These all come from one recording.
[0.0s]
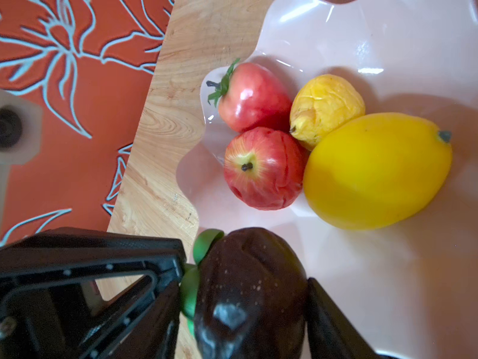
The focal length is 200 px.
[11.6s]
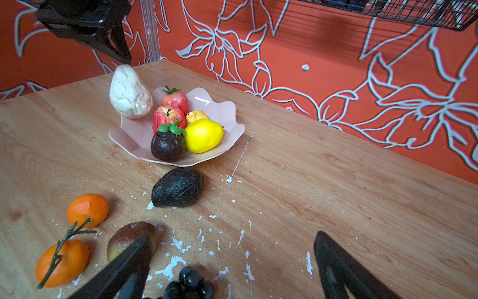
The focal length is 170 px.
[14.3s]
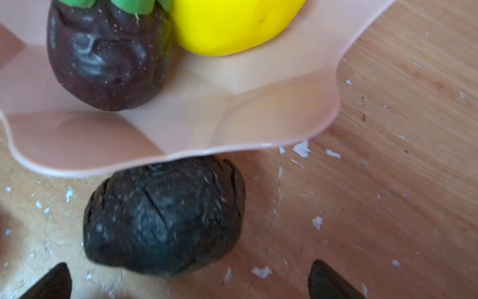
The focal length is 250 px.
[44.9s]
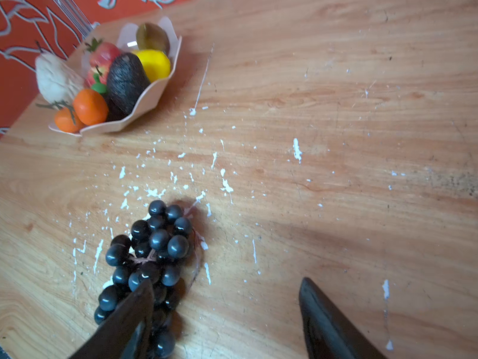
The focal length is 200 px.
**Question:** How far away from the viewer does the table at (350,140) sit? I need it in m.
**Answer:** about 0.226 meters

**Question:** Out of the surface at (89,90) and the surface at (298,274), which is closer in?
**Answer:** the surface at (298,274)

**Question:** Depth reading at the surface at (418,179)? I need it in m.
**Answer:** about 0.192 meters

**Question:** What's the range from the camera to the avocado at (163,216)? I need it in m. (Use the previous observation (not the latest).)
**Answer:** about 0.095 meters

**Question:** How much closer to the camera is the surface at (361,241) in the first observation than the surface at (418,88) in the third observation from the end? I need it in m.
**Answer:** 0.257 meters

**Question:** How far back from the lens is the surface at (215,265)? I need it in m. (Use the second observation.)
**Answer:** about 0.228 meters

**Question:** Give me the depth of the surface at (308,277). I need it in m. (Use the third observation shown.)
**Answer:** about 0.160 meters

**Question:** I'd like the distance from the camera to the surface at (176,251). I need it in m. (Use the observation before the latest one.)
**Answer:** about 0.097 meters

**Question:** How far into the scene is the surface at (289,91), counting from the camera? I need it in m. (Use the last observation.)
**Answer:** about 0.281 meters

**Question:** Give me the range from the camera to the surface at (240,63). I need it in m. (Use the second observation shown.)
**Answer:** about 0.595 meters

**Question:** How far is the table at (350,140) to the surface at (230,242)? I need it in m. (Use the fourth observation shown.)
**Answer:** about 0.166 meters

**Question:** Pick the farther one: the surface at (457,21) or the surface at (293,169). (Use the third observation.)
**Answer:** the surface at (457,21)

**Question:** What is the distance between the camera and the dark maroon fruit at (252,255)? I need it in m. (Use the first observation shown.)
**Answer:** about 0.084 meters

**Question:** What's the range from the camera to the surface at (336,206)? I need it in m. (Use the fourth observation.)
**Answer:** about 0.200 meters

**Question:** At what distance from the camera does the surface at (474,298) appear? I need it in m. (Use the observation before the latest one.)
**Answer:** about 0.182 meters

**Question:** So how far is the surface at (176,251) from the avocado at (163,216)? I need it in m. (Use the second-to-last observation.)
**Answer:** about 0.014 meters

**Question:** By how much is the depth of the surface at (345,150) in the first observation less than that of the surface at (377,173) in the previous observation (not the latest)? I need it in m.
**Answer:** 0.072 meters

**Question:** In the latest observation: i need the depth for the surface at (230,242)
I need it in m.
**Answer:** about 0.212 meters

